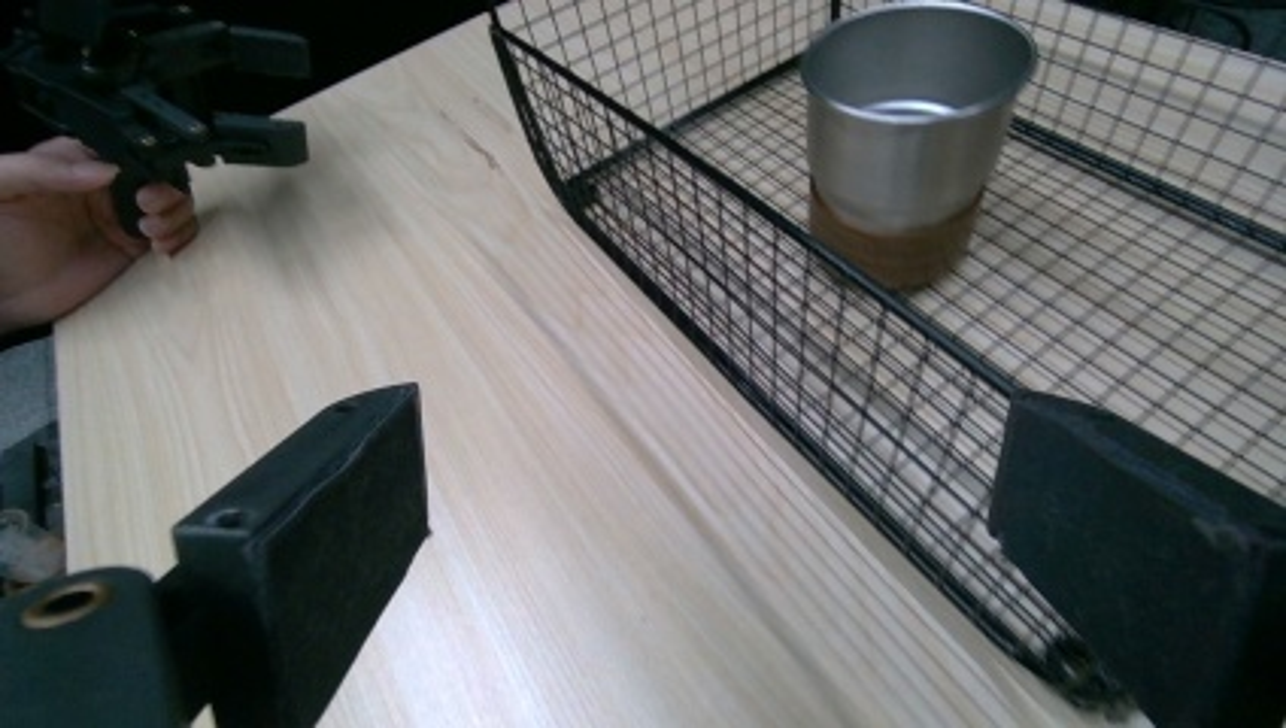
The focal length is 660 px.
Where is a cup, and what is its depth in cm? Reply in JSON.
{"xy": [917, 68], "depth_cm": 27.0}
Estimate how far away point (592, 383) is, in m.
0.288
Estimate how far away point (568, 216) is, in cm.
35.9
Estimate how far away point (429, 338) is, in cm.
32.2
